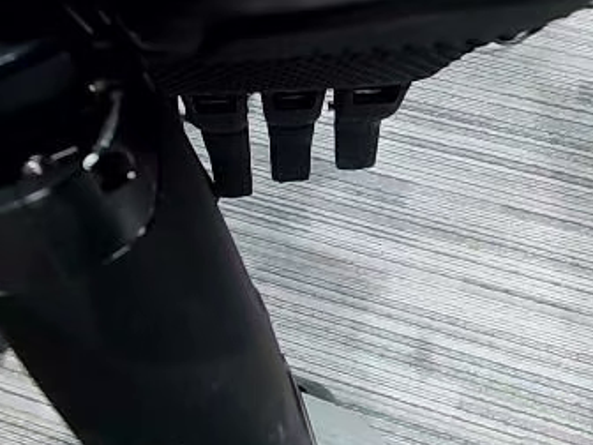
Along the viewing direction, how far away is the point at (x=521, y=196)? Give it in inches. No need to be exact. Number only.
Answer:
26
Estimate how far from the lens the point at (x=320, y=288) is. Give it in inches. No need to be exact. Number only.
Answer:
25
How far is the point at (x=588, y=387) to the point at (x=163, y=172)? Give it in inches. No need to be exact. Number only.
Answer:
26
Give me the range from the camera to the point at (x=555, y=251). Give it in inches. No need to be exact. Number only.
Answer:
25
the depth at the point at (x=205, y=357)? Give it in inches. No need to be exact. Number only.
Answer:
3
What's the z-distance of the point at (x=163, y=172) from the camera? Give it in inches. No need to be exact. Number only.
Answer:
3
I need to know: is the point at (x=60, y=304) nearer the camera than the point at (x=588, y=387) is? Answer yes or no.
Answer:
Yes.
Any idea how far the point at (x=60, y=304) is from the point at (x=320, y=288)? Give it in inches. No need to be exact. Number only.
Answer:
22
